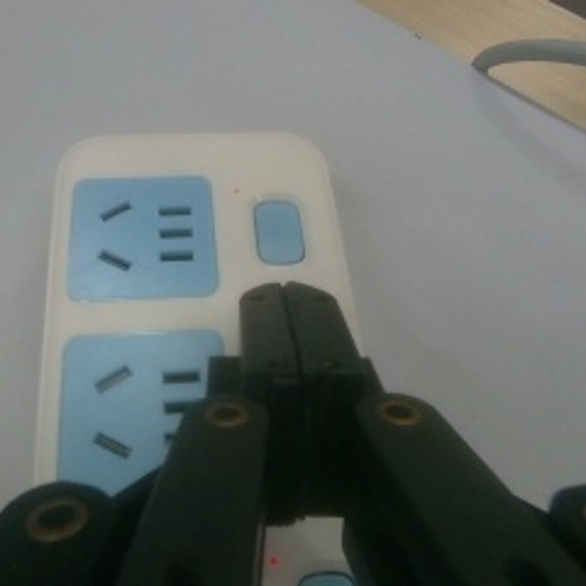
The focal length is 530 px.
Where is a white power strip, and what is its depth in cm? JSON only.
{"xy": [191, 303], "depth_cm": 12.1}
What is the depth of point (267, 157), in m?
0.141
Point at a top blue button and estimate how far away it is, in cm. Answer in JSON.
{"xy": [277, 233], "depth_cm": 13.1}
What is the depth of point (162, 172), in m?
0.137
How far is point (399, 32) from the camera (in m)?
0.210
